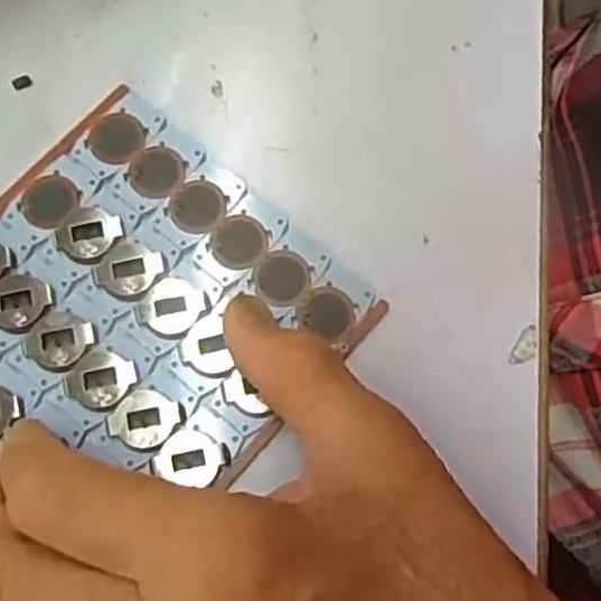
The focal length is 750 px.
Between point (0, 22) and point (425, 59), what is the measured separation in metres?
0.148

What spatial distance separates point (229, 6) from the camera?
272 millimetres

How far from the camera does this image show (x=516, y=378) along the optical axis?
9.09 inches

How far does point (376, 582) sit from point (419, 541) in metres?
0.015

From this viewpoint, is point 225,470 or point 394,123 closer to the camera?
point 225,470

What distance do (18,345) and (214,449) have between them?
69 mm

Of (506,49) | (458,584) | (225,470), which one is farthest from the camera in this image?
(506,49)

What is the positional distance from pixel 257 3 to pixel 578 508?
0.718ft

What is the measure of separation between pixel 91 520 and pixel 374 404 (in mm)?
76

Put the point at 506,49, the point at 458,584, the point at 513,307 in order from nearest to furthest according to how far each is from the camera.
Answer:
the point at 458,584 → the point at 513,307 → the point at 506,49

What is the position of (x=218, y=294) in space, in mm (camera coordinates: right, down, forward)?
(-26, -1, 235)

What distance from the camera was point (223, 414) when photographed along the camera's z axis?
22.2 centimetres

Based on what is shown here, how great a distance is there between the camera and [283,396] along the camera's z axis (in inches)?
7.81

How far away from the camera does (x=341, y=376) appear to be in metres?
0.199

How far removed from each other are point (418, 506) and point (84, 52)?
0.629 feet

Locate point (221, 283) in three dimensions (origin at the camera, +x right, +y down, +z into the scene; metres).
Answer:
(-0.025, -0.005, 0.237)

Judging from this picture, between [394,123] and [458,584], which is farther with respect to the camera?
[394,123]

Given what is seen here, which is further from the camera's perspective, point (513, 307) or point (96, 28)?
point (96, 28)

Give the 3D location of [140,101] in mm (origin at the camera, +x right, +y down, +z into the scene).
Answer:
(-54, -66, 255)

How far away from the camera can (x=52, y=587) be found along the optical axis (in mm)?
163

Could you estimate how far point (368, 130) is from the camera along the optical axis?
259 millimetres

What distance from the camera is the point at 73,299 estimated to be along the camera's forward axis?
9.19 inches

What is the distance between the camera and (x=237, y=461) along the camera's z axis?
21.6cm
